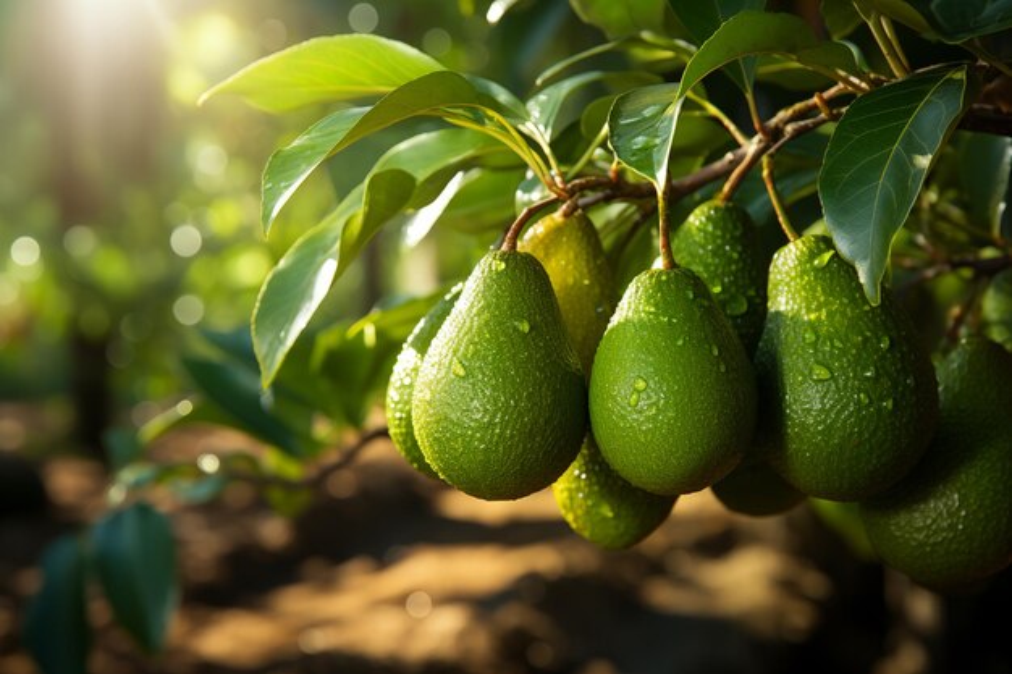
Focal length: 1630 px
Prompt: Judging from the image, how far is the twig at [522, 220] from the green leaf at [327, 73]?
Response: 12.1 centimeters

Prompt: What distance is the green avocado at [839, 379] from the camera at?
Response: 64.2 centimeters

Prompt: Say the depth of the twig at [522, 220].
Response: 67.1 centimeters

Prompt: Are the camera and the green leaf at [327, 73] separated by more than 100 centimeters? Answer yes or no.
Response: no

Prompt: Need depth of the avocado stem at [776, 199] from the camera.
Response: 69.0 centimeters

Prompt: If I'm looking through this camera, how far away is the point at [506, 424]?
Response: 63.9 centimeters

